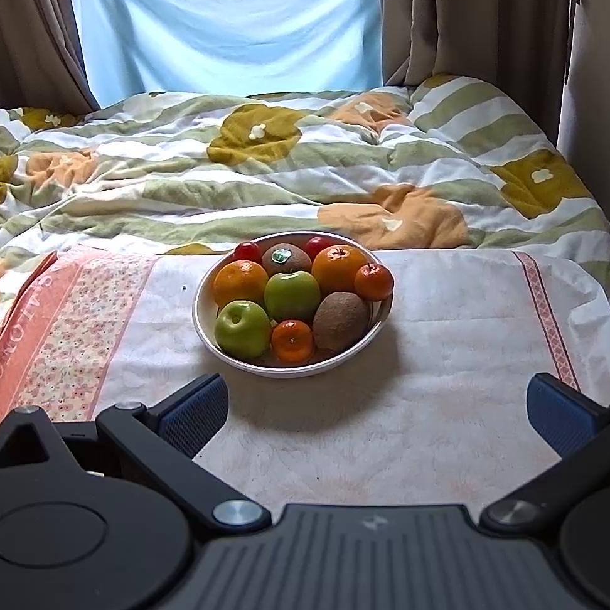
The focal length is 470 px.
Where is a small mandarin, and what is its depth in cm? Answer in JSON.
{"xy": [373, 282], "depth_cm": 44.3}
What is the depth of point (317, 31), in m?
1.491
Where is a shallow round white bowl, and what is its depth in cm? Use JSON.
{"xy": [216, 348], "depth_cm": 40.1}
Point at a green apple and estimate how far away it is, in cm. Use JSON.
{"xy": [292, 295], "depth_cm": 43.8}
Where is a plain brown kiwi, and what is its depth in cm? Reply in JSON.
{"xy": [342, 321], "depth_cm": 42.0}
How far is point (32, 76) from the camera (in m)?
1.297
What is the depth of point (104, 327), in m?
0.463
